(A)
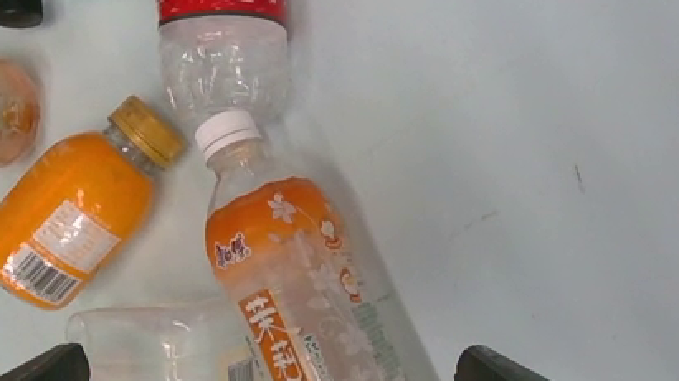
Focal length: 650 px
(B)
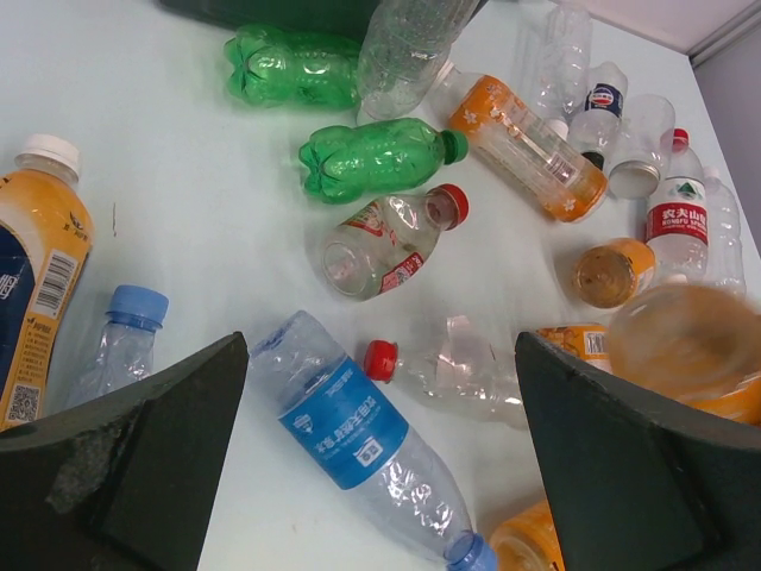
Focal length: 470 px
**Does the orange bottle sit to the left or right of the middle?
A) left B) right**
B)

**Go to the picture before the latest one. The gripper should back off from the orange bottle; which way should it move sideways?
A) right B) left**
A)

